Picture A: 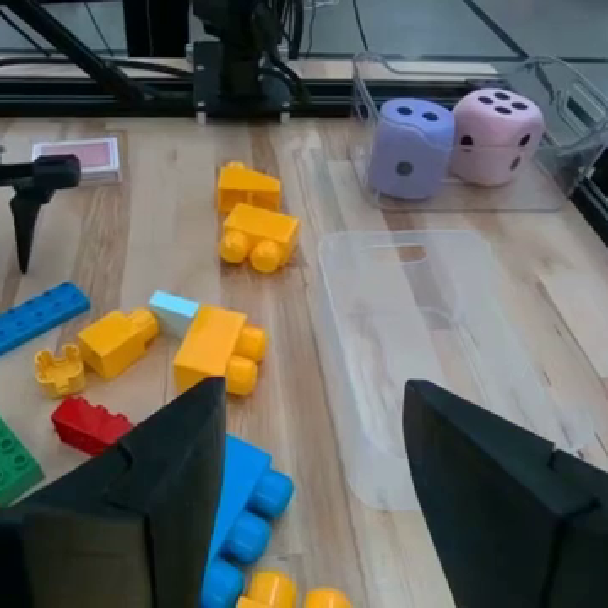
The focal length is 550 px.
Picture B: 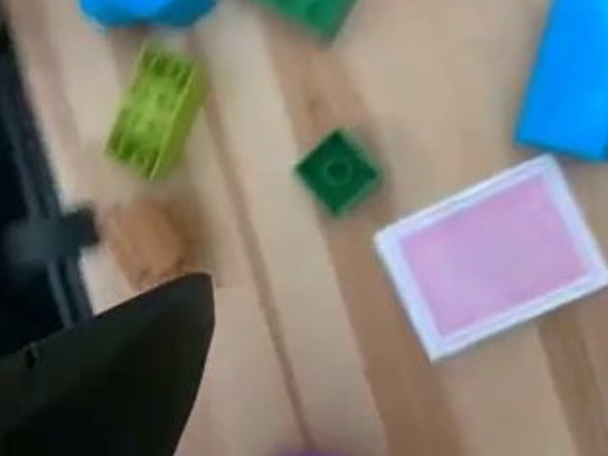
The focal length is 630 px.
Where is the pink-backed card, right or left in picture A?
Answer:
left
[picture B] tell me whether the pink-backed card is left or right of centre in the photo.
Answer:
right
